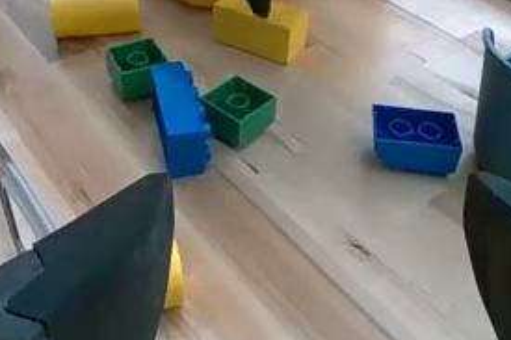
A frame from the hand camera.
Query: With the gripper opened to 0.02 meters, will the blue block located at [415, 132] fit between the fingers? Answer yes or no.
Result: no
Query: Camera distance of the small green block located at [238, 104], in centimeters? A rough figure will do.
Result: approx. 35 centimeters
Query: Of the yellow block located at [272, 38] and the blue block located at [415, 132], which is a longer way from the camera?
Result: the yellow block
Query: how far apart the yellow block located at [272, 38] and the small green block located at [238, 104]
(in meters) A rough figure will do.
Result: approx. 0.07 meters
